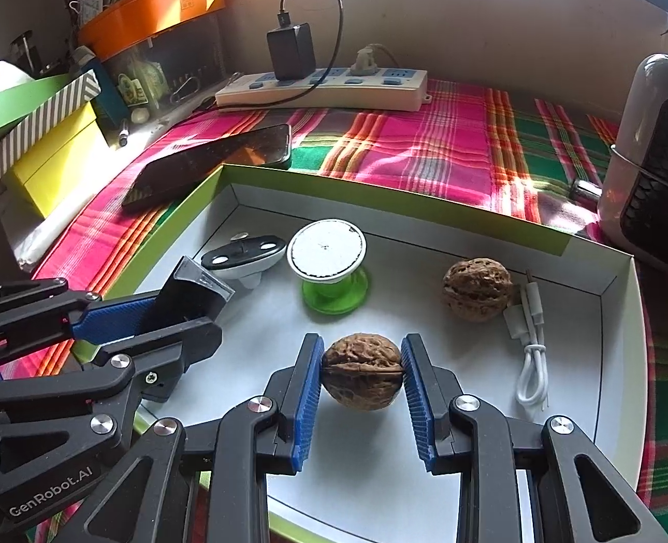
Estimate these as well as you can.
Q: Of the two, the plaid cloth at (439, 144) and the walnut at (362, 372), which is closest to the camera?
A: walnut
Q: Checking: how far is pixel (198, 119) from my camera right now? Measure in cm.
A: 36.6
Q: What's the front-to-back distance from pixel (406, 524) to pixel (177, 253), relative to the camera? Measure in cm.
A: 8.6
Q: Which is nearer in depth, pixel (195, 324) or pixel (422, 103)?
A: pixel (195, 324)
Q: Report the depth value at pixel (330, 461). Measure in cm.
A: 11.1
